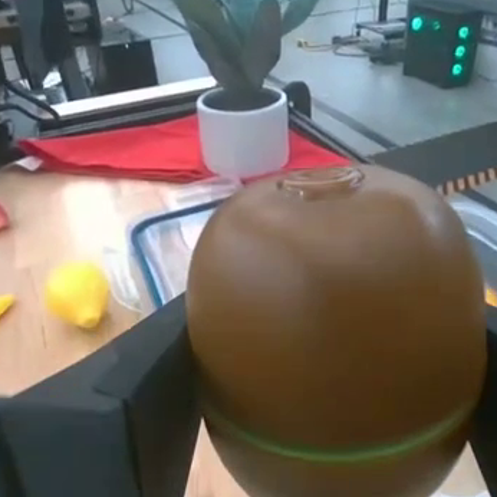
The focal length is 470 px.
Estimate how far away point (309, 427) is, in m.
0.069
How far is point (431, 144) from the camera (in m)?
2.408
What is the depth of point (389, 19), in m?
3.804
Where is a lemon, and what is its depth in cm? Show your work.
Position in the image: (76, 288)
Edges: (46, 295), (108, 295)
Size in the image = 108 - 46 = 62 px
True size ~ 4.1 cm
Depth = focal length * true size / size in the image = 470 * 4.1 / 62 = 31.1 cm
